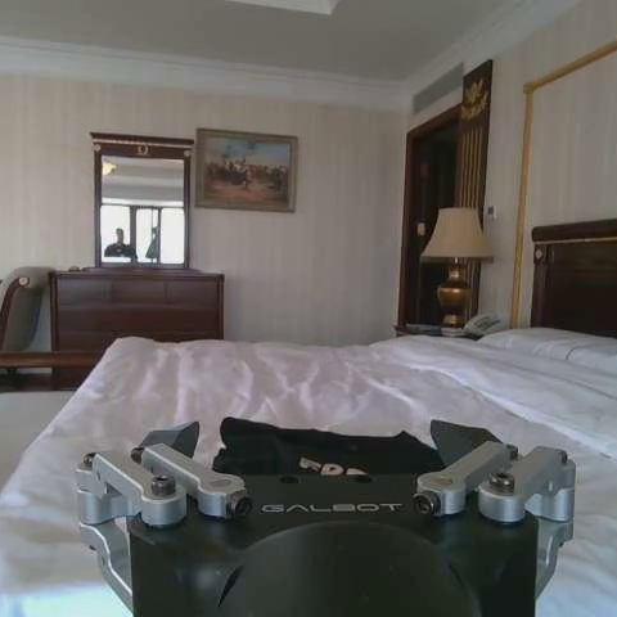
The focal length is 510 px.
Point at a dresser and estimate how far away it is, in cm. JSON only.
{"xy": [102, 305], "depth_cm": 336.1}
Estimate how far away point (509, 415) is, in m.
1.199
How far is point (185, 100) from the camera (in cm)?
380.8
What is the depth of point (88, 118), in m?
3.662
